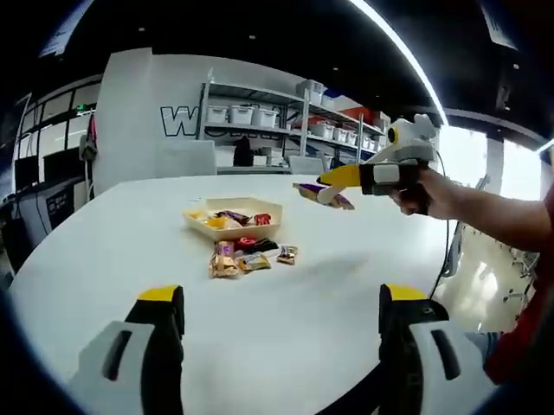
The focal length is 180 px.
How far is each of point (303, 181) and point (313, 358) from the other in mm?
1055

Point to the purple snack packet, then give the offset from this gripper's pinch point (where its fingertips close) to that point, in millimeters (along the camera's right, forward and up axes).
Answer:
(308,191), offset (40, 115, 72)

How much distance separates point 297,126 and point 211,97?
5.264 feet

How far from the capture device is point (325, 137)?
2972mm

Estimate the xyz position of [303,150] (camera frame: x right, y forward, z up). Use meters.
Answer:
(0.336, 2.586, 0.848)

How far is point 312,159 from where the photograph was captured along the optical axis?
1.695 metres

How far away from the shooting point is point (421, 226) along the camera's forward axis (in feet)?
1.476

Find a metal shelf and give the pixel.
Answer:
[286, 121]

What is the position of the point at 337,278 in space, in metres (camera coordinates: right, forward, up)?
(0.077, 0.227, -0.097)

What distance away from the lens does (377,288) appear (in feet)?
0.666

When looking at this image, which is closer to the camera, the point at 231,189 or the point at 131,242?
the point at 131,242

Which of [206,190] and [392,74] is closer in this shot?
[206,190]

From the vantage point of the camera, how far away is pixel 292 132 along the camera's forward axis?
2.433m

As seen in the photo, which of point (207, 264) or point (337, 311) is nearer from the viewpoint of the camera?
point (337, 311)

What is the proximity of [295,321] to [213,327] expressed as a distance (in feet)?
0.265

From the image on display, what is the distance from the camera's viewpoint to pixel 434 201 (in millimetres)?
199

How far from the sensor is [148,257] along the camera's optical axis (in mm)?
221

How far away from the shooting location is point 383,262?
26.6 centimetres

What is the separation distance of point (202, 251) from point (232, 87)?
2.457 meters

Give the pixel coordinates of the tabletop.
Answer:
(112, 251)

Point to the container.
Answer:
(234, 218)
